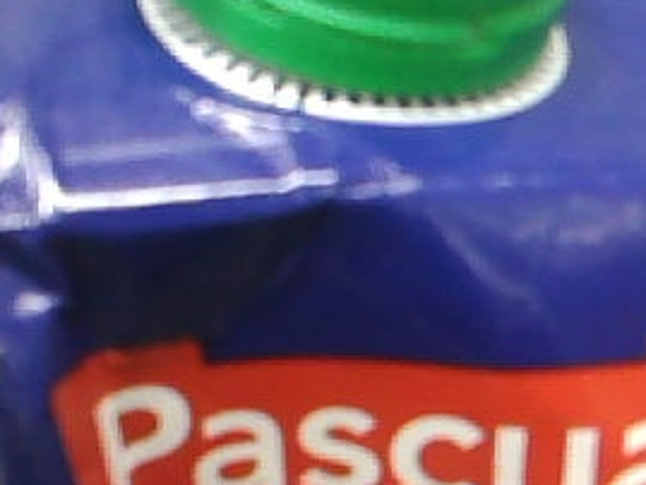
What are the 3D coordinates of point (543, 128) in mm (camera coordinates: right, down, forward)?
(13, -6, 68)

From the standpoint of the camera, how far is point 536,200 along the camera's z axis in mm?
65

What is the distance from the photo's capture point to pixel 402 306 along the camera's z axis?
6.8cm

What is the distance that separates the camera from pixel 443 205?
65mm

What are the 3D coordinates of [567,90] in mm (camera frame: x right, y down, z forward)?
(14, -9, 70)

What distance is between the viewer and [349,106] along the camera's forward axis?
0.222 feet

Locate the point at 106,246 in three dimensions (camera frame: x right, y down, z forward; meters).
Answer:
(-0.012, 0.000, 0.064)

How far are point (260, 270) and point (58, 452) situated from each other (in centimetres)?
1.8

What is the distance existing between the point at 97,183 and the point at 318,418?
0.020 m

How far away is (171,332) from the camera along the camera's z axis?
68 millimetres

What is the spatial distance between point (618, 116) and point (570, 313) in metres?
0.012

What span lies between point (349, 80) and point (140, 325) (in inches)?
0.72

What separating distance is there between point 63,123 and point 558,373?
3.2 centimetres

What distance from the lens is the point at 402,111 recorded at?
0.068 meters

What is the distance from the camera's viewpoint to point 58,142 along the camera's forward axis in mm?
66

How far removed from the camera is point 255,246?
65mm

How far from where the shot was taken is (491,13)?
2.58 inches
